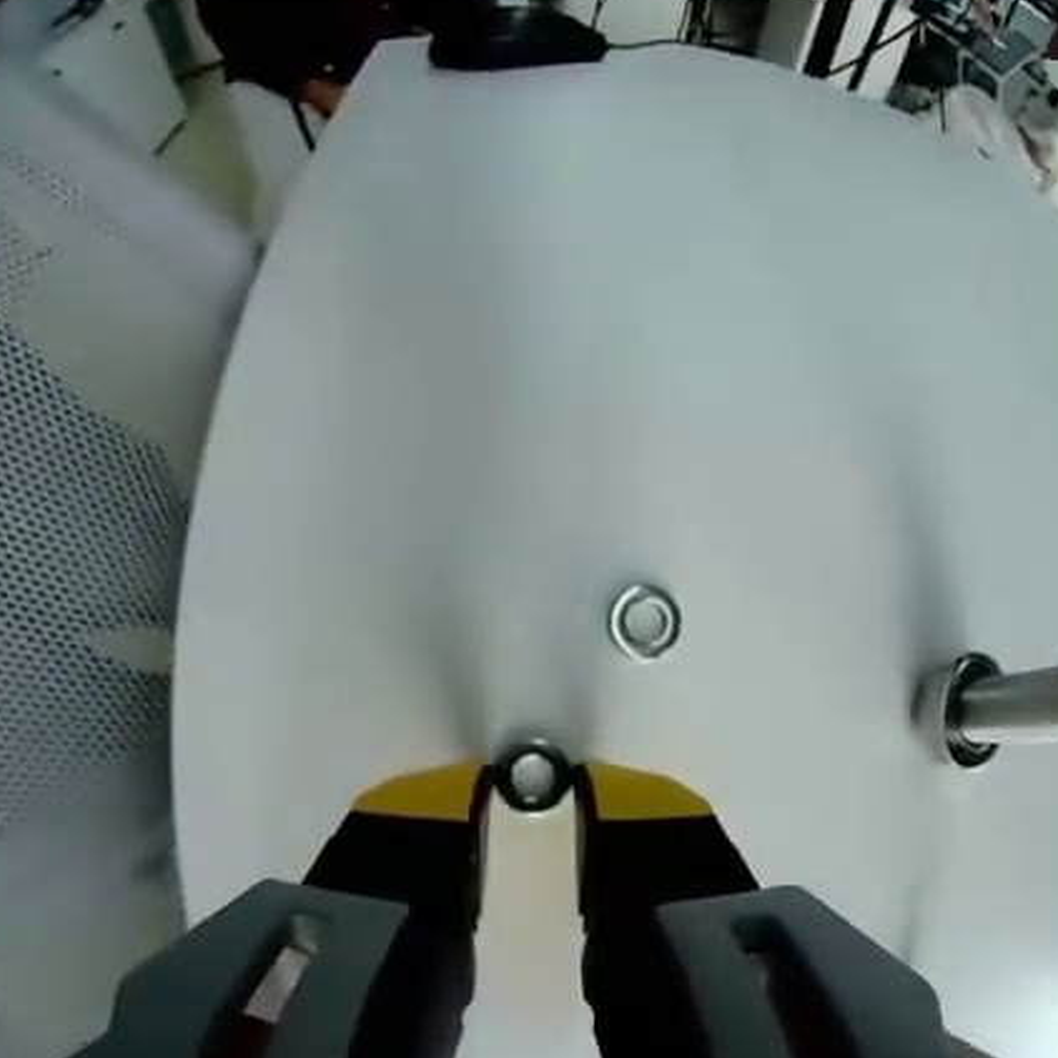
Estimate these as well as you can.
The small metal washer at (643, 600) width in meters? 0.019 metres
